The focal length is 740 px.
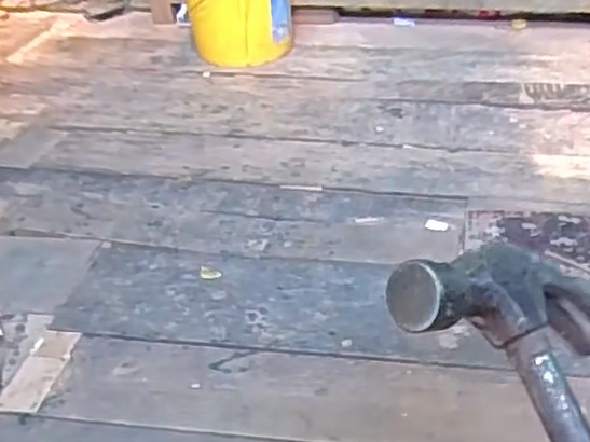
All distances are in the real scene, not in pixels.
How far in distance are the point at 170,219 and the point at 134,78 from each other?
0.598 meters

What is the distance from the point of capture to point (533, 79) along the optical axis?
1.585 m

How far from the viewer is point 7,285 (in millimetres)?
1099

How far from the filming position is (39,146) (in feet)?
4.799

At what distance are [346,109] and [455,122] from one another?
21.8cm

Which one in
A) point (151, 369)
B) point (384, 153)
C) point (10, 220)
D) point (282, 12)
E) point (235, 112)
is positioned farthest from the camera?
point (282, 12)

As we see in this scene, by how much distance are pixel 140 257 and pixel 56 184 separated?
0.949 ft

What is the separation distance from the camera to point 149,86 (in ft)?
5.434

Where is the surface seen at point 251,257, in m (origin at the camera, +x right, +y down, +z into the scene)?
(-0.062, 0.055, 1.117)

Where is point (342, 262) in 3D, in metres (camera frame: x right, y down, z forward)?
(0.070, 0.061, 1.079)

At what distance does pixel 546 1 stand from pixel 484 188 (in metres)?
0.735

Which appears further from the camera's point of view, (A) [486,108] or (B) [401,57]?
(B) [401,57]

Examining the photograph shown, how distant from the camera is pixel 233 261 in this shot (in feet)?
3.649

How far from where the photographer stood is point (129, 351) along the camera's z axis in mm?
966

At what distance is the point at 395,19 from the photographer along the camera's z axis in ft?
6.168

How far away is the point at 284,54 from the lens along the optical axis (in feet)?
5.806

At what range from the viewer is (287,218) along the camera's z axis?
1208mm

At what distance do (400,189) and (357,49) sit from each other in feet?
2.049

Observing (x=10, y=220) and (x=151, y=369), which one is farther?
(x=10, y=220)

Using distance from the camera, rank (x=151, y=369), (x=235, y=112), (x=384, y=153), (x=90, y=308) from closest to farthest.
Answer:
(x=151, y=369)
(x=90, y=308)
(x=384, y=153)
(x=235, y=112)

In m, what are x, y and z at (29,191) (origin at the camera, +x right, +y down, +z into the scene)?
(-0.441, -0.046, 1.326)

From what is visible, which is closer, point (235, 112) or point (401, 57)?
point (235, 112)

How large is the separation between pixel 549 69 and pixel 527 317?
1455 mm
